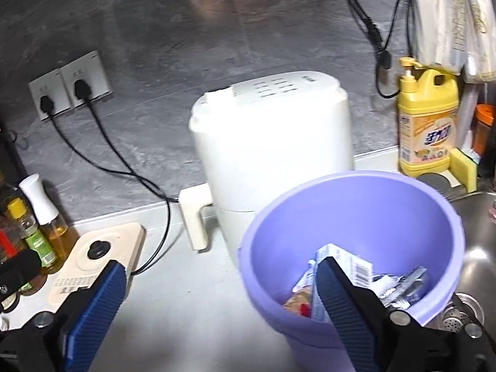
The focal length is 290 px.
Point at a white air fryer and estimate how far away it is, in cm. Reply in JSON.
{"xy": [265, 135], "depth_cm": 29.5}
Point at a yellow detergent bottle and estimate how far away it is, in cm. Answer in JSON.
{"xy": [427, 101], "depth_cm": 41.7}
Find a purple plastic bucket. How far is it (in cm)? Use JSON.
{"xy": [390, 220], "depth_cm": 27.4}
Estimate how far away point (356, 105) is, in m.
0.507
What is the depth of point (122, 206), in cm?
61.2
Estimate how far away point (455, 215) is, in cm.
18.0
